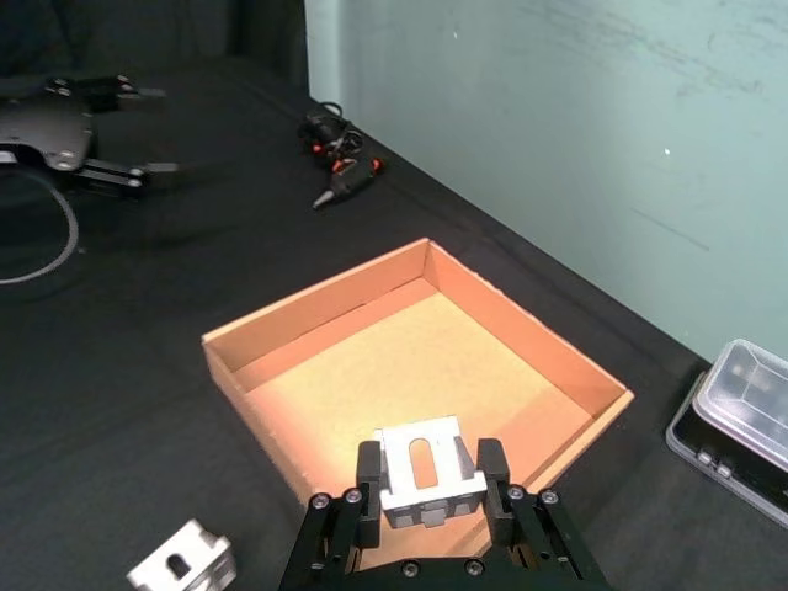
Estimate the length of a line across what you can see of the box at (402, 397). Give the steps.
Actual span ≈ 21.1 cm
Edges: (271, 456), (552, 331)
Span in the image = √((552 − 271)² + (456 − 331)²) = 308 px
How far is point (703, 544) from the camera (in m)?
0.29
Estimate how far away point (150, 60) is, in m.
0.78
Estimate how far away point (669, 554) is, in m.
0.28
